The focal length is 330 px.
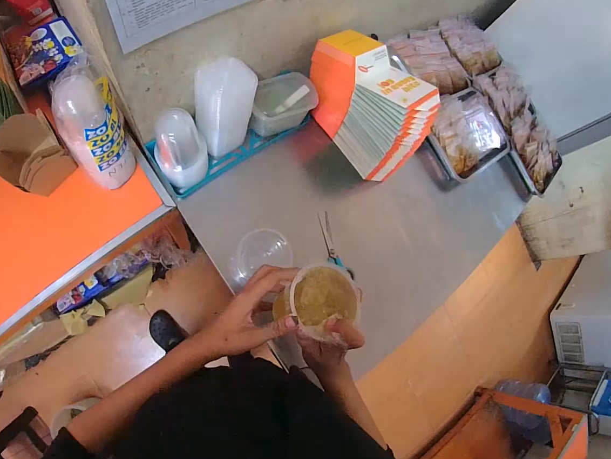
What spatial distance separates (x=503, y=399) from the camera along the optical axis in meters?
1.48

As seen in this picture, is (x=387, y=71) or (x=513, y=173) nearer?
(x=387, y=71)

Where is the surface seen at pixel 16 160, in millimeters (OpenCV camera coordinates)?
(-522, -145, 433)

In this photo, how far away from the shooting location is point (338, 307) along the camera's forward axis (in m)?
0.37

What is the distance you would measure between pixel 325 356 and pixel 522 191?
2.965ft

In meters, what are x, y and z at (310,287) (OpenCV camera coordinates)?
(0.006, 0.064, 0.367)

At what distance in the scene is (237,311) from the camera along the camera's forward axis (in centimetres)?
37.3

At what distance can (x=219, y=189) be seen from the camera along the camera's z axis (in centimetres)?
64.8

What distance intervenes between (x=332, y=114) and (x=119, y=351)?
3.906ft

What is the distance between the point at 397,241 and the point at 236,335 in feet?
1.46

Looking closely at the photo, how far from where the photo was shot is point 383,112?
53.8 centimetres

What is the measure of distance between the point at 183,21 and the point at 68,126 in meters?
0.22

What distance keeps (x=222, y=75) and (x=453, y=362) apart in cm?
171.6

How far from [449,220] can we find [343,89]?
1.283ft

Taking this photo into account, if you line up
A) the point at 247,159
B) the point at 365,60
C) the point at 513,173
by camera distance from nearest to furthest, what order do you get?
the point at 365,60, the point at 247,159, the point at 513,173

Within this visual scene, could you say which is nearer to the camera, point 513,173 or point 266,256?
point 266,256

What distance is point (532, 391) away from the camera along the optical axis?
1461mm

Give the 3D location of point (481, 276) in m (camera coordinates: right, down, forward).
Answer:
(1.024, 0.241, 1.707)

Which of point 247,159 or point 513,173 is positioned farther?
point 513,173

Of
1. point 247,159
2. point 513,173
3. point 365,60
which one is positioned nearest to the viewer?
point 365,60

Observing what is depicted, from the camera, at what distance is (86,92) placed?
1.120ft

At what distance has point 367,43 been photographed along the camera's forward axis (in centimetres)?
56.5

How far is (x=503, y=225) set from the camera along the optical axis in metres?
0.82
